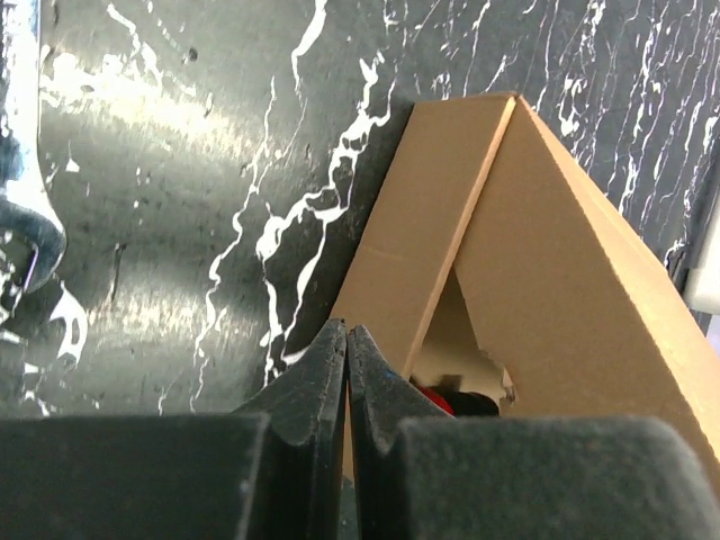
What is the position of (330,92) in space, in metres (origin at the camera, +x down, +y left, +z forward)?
(-0.083, 0.014, 0.229)

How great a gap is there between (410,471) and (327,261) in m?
0.216

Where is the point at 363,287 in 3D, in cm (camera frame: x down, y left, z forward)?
(0.9, -0.2, 24.2)

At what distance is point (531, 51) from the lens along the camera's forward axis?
0.317 metres

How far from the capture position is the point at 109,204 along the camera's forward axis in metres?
0.179

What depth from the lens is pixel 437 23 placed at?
0.855 ft

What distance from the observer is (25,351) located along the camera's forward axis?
17.2 cm

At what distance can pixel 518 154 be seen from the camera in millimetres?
207

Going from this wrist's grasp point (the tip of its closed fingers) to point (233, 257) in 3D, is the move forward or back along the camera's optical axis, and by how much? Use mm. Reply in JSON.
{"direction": "forward", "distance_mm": 66}

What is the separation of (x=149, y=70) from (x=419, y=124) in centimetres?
13.2

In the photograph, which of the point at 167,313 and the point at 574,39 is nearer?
the point at 167,313

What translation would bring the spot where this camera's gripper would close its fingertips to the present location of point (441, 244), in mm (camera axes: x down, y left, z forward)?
(-30, -41, 68)

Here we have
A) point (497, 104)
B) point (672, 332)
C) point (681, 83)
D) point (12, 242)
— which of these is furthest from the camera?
point (681, 83)

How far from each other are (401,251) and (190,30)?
0.417 ft

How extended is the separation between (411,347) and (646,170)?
381 mm

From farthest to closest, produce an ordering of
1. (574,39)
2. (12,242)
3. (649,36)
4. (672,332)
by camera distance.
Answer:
(649,36)
(574,39)
(672,332)
(12,242)

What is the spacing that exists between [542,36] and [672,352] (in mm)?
239

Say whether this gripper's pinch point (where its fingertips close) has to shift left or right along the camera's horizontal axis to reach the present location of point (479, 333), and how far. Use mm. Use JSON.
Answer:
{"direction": "right", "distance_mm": 53}

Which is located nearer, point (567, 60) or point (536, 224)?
point (536, 224)

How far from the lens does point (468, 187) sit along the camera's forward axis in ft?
0.706

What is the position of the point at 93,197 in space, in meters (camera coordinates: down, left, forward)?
(-0.026, 0.097, 0.176)

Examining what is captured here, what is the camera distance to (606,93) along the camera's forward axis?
0.388 metres

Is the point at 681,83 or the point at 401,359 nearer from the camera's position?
the point at 401,359

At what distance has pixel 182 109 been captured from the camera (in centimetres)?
18.9

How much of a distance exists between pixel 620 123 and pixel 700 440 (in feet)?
1.145

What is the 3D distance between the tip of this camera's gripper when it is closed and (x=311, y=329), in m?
0.105

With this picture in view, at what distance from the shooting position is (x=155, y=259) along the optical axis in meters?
0.195
